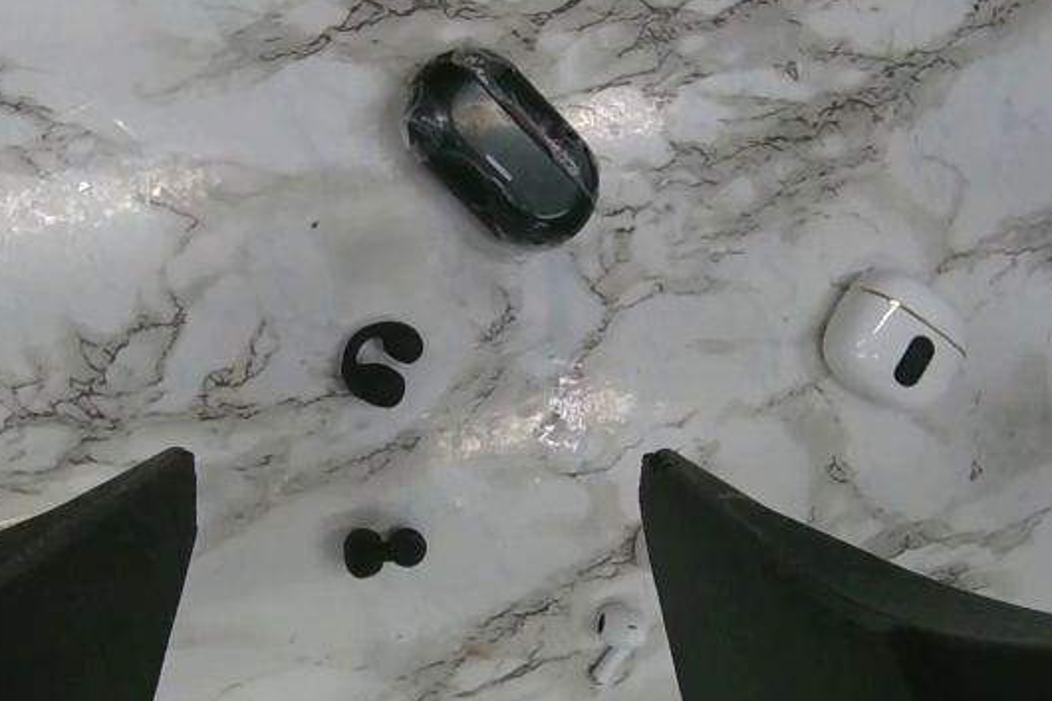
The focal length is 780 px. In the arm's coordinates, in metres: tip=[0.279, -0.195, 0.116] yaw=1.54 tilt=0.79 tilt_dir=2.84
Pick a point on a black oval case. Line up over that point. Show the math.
Black oval case: pixel (483, 130)
Where the gripper would land: (351, 393)
Error right in the image ≈ 0.037 m
Error up in the image ≈ 0.077 m
Image right, in the arm's axes = (cos(yaw), sin(yaw)) = (cos(1.54), sin(1.54)) = (0.031, 1.000)
Image up, in the arm's axes = (-sin(yaw), cos(yaw)) = (-1.000, 0.031)
Move = error right × image right + error up × image up = 0.037 × (0.031, 1.000) + 0.077 × (-1.000, 0.031) = (-0.076, 0.039) m
Goal = tip + move = (0.279, -0.195) + (-0.076, 0.039) = (0.203, -0.156) m
Length of the move = √((-0.076)² + 0.039²) = 0.085 m
Already lined up (within 0.02 m)? 0.085 ≥ 0.02, so no
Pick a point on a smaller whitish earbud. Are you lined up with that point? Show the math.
Smaller whitish earbud: pixel (620, 626)
Where the gripper would land: (351, 393)
Error right in the image ≈ 0.098 m
Error up in the image ≈ -0.090 m
Image right, in the arm's axes = (cos(yaw), sin(yaw)) = (cos(1.54), sin(1.54)) = (0.031, 1.000)
Image up, in the arm's axes = (-sin(yaw), cos(yaw)) = (-1.000, 0.031)
Move = error right × image right + error up × image up = 0.098 × (0.031, 1.000) + (-0.090) × (-1.000, 0.031) = (0.093, 0.095) m
Goal = tip + move = (0.279, -0.195) + (0.093, 0.095) = (0.372, -0.100) m
Length of the move = √(0.093² + 0.095²) = 0.133 m
Lined up (within 0.02 m)? 0.133 ≥ 0.02, so no
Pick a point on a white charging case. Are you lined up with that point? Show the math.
White charging case: pixel (894, 346)
Where the gripper would land: (351, 393)
Error right in the image ≈ 0.190 m
Error up in the image ≈ 0.012 m
Image right, in the arm's axes = (cos(yaw), sin(yaw)) = (cos(1.54), sin(1.54)) = (0.031, 1.000)
Image up, in the arm's axes = (-sin(yaw), cos(yaw)) = (-1.000, 0.031)
Move = error right × image right + error up × image up = 0.190 × (0.031, 1.000) + 0.012 × (-1.000, 0.031) = (-0.006, 0.190) m
Goal = tip + move = (0.279, -0.195) + (-0.006, 0.190) = (0.273, -0.005) m
Length of the move = √((-0.006)² + 0.190²) = 0.190 m
Lined up (within 0.02 m)? 0.190 ≥ 0.02, so no
